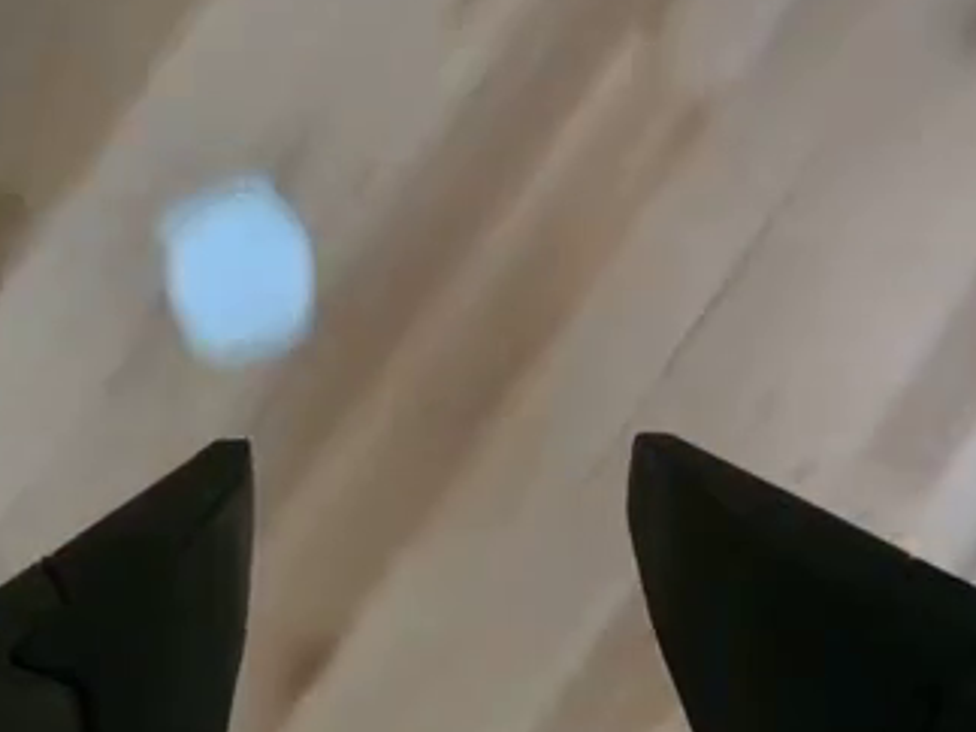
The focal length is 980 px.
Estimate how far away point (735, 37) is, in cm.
37.2
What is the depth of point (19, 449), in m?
0.341
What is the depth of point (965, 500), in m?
0.415
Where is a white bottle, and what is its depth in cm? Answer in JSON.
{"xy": [243, 270], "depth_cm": 26.4}
